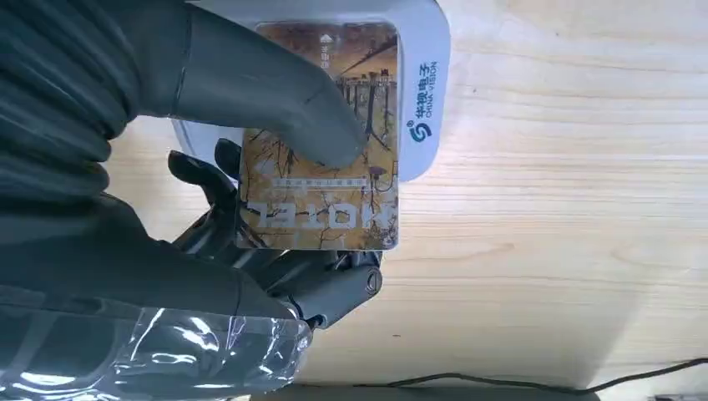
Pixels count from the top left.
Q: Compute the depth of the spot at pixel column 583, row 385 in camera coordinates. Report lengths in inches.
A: 15.6in
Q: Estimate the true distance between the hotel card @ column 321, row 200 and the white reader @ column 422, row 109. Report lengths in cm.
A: 10.8cm
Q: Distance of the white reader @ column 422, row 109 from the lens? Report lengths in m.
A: 0.201m
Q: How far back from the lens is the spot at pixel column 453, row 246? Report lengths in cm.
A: 26.2cm
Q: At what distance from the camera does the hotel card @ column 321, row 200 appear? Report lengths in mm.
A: 119mm
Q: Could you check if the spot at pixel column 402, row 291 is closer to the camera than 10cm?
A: nope
